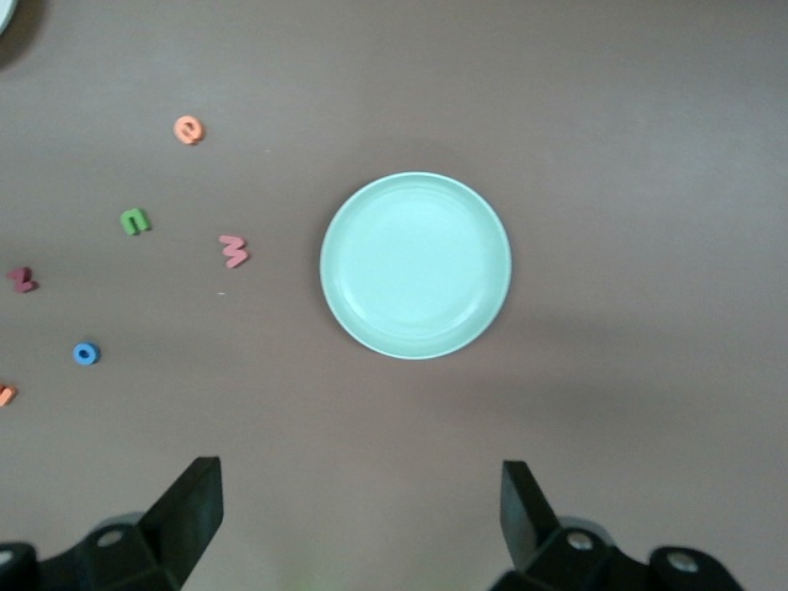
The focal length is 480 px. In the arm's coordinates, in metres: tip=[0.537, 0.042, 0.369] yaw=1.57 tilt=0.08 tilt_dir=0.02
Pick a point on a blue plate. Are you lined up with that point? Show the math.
Blue plate: at (416, 255)
Going straight down, the gripper lands at: (383, 287)
Gap right in the picture ≈ 0.037 m
Gap up in the picture ≈ 0.035 m
Picture right, in the arm's axes = (cos(yaw), sin(yaw)) = (cos(1.57), sin(1.57)) = (0.001, 1.000)
Picture up, in the arm's axes = (-sin(yaw), cos(yaw)) = (-1.000, 0.001)
Move = gap right · picture right + gap up · picture up = 0.037 · (0.001, 1.000) + 0.035 · (-1.000, 0.001) = (-0.035, 0.037) m
New position = tip + move = (0.537, 0.042) + (-0.035, 0.037) = (0.502, 0.079) m
Length of the move = √((-0.035)² + 0.037²) = 0.051 m
Lined up (within 0.02 m)? 0.051 ≥ 0.02, so no
